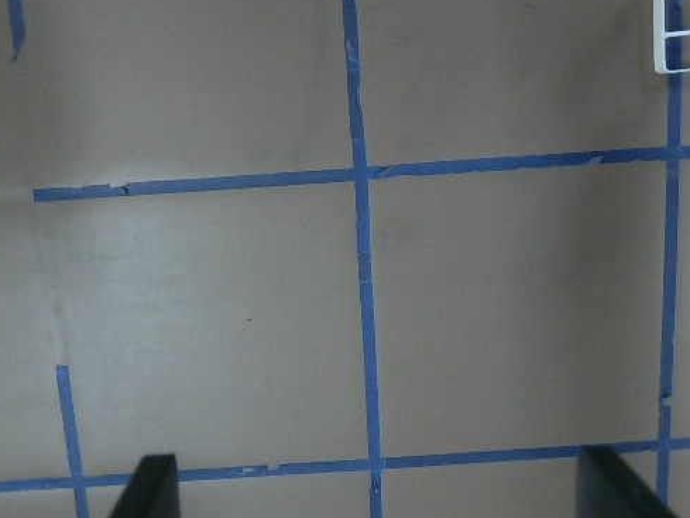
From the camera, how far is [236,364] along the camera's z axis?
0.53m

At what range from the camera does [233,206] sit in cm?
49.9

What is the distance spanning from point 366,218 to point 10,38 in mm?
295

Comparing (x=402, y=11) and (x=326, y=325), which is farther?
(x=326, y=325)

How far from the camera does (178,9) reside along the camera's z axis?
0.47 metres

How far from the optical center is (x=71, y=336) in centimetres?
51.8

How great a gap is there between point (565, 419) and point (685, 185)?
0.21 m

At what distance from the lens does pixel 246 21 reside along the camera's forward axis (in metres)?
0.47

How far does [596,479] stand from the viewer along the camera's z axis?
138mm

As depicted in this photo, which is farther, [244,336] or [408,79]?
[244,336]

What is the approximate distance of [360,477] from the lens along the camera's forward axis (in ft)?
1.81

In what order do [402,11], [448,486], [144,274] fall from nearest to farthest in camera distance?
[402,11]
[144,274]
[448,486]

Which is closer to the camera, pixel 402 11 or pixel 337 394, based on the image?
pixel 402 11

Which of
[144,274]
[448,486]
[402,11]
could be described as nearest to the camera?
[402,11]

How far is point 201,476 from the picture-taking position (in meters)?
0.55

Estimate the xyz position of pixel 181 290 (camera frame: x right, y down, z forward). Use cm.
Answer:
(-12.8, 2.4, 51.2)

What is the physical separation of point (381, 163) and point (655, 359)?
0.27 m

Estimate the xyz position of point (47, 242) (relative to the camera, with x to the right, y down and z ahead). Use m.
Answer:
(-0.230, -0.013, 0.501)

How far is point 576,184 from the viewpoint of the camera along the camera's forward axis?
0.50 meters

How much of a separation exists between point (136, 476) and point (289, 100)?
38.4cm

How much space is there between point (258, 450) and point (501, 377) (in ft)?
0.68

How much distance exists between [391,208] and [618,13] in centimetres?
21.8

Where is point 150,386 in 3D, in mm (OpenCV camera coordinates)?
(-157, 102, 529)
